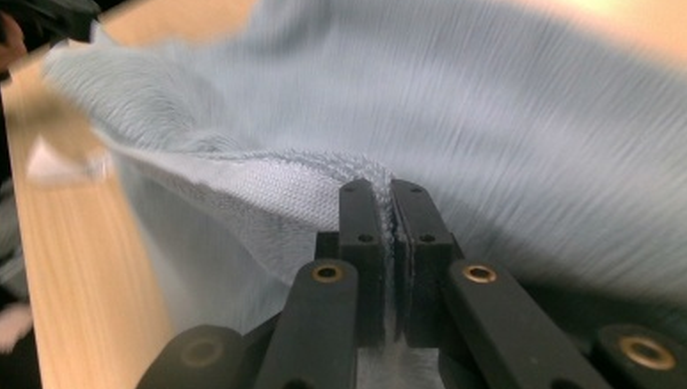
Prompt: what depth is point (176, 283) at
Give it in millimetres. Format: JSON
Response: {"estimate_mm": 196}

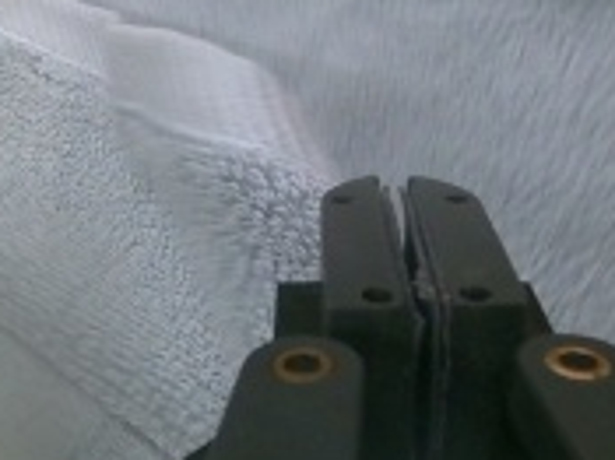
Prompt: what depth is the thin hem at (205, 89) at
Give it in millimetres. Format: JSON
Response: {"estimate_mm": 172}

